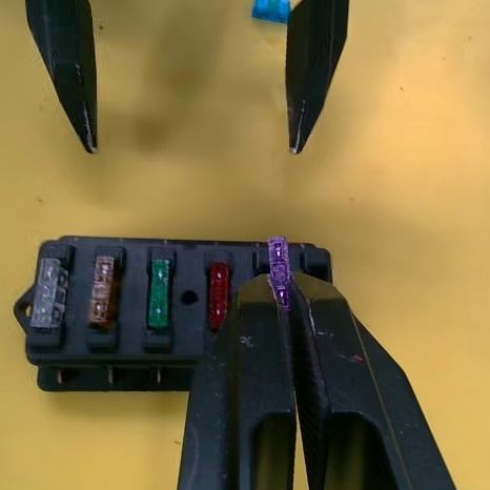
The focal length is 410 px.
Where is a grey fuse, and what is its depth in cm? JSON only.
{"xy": [48, 292], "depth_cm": 11.2}
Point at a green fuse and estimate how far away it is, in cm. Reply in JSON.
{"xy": [157, 294], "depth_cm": 11.5}
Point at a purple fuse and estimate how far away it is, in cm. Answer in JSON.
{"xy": [279, 263], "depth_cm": 10.4}
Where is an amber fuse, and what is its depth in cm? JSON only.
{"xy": [104, 288], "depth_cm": 11.4}
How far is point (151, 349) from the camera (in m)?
0.113
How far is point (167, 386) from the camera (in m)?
0.128
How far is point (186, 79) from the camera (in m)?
0.179
